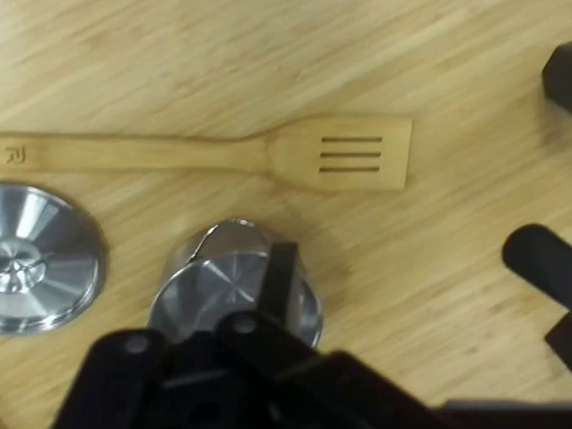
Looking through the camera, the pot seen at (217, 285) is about 42.6 centimeters away.
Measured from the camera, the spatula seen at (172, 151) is 41.5 centimeters away.
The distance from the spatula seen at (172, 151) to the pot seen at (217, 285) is 9.6 centimeters.
